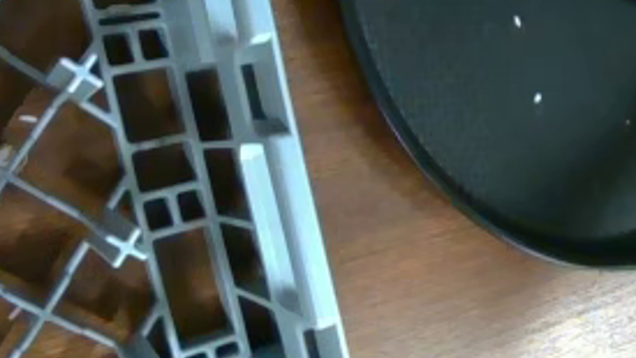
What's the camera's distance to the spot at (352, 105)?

About 36.6 cm from the camera.

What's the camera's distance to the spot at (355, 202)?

About 36.7 cm from the camera.

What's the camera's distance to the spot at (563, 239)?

About 40.7 cm from the camera.

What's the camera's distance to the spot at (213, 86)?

About 32.3 cm from the camera.

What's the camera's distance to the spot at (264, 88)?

About 25.1 cm from the camera.

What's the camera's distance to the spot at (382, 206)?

About 37.3 cm from the camera.

